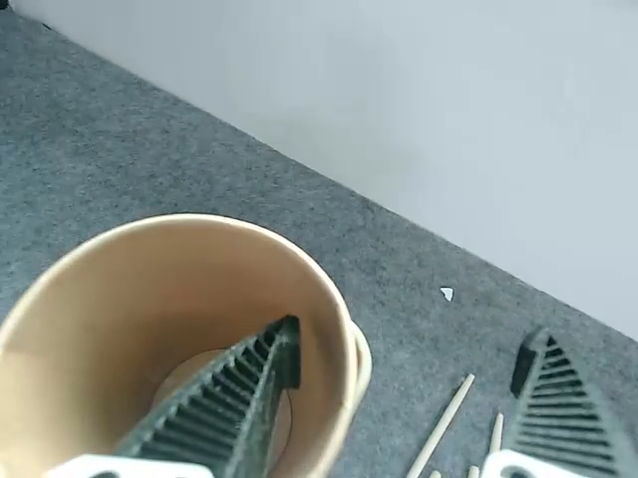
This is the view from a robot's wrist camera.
Work out how far pixel (15, 126) is from the camera's viewpoint. [millimetres] Leave out the unit. Answer: 260
how far away is pixel (604, 224) from the camera in this shot
[millimetres] Leave out the unit. Answer: 290
Along the viewing direction, how far away is the wall near (399, 100)? [millimetres] Leave out the unit. Answer: 317
Which is the more faraway one, pixel (42, 218) or pixel (183, 107)? Answer: pixel (183, 107)
200 mm — is pixel (540, 198) closer than that to the camera? Answer: Nope
Check whether the distance from the camera to pixel (231, 162) is below 500 mm. Answer: Yep
